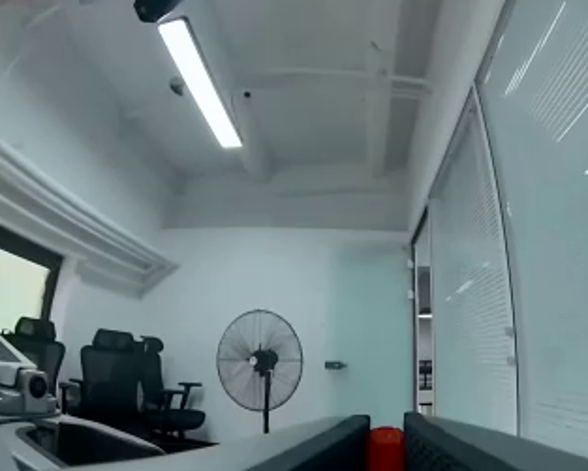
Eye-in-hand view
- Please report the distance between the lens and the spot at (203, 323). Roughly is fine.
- 314 centimeters
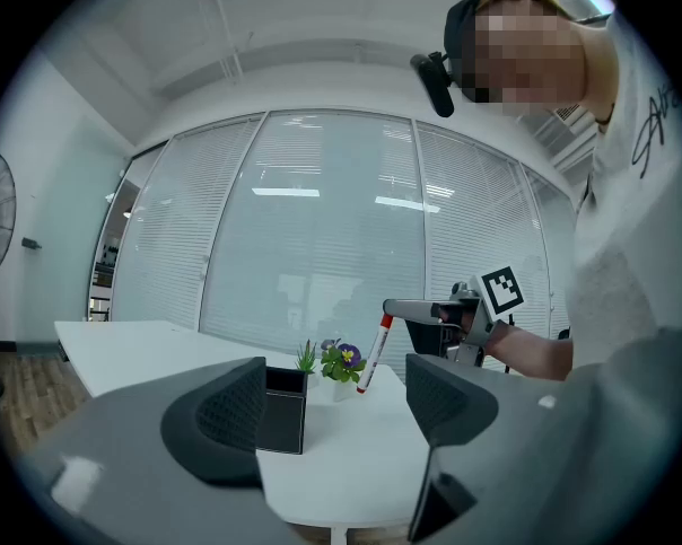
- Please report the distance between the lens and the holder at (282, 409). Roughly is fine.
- 20 centimeters
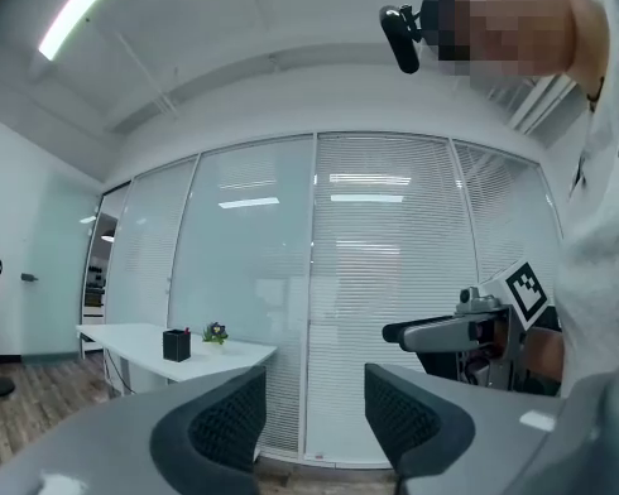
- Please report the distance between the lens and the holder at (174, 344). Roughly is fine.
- 64 centimeters
